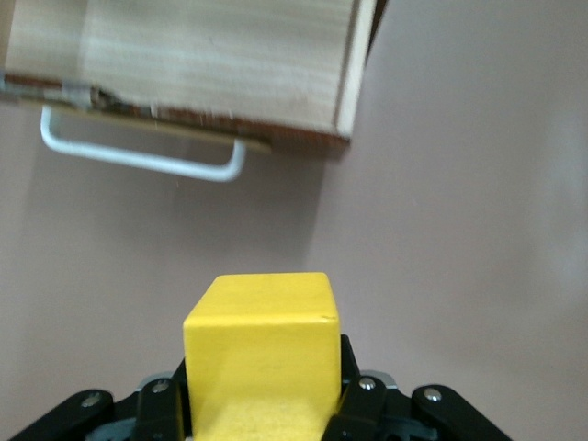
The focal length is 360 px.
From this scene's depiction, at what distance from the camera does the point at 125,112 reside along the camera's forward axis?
0.249 meters

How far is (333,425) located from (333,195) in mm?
339

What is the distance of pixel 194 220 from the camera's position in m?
0.416

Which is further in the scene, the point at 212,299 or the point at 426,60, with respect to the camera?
the point at 426,60

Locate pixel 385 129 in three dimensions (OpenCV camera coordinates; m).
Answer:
(0.105, -0.110, 0.420)

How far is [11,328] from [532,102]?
2.203ft

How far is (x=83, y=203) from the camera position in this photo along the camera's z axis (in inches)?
16.51

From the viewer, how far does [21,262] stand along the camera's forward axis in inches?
16.43

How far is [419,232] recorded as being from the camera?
412mm

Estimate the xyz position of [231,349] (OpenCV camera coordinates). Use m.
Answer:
(-0.021, 0.042, 0.116)

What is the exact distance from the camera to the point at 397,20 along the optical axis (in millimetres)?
428

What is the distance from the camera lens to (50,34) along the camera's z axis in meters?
0.304

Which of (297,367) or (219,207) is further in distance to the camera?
(219,207)

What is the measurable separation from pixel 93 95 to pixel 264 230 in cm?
22.4

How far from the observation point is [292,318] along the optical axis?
116 mm

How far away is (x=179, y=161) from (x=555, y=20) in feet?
1.578

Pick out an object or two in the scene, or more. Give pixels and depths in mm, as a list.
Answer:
- yellow block (262,341): 116 mm
- drawer (211,55): 299 mm
